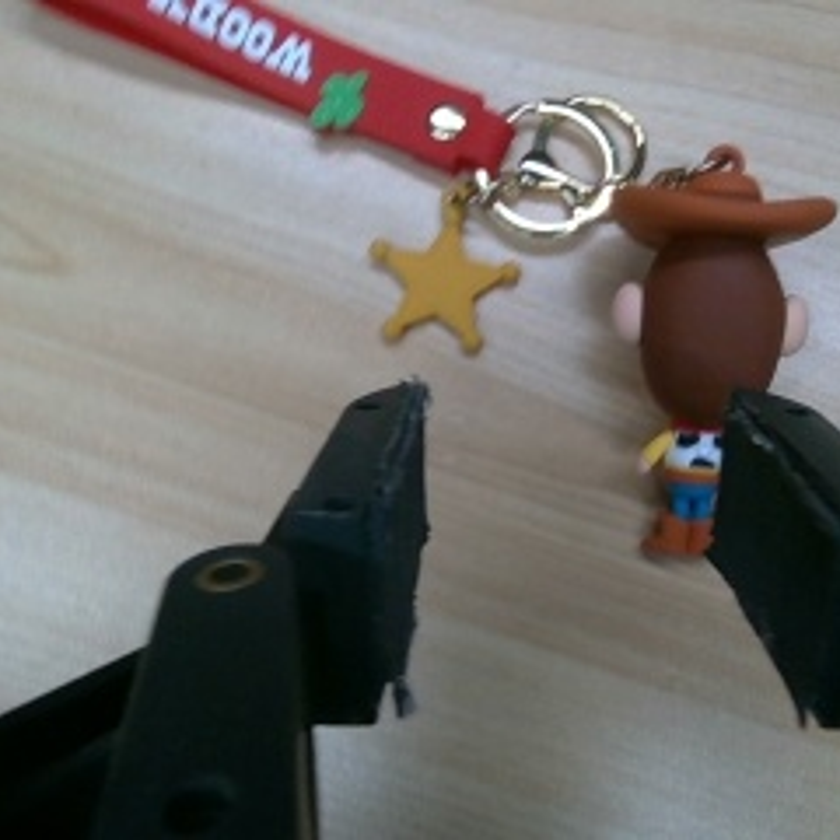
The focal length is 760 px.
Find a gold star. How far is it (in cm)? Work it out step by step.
Pixel: (446, 281)
Endpoints: (416, 249), (481, 349)
Size in pixels = sqrt((481 - 416)**2 + (349 - 249)**2) = 119 px
Real size ~ 2.5 cm
Depth = focal length * real size / size in pixels = 760 * 2.5 / 119 = 16.0 cm
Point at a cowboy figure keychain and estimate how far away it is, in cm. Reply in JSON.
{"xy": [715, 316], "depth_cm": 13.4}
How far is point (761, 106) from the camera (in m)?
0.165
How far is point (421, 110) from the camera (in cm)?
15.5
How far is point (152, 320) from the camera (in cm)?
15.3
